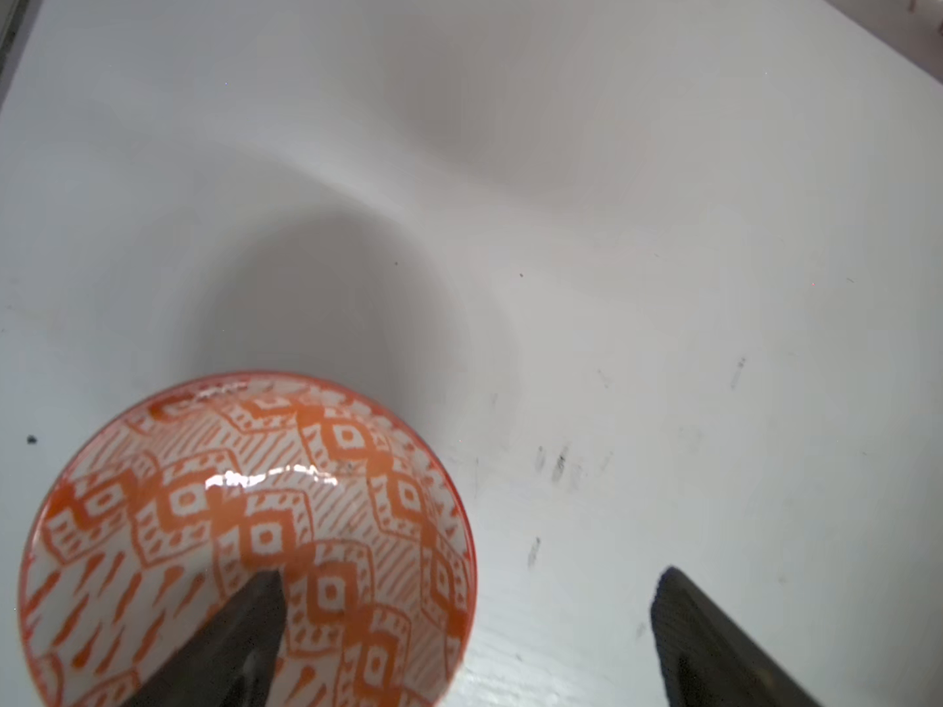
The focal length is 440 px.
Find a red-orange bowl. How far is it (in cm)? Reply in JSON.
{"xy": [163, 518], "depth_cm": 12.4}
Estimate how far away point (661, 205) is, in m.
0.187
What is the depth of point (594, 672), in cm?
19.8
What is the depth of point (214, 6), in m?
0.158
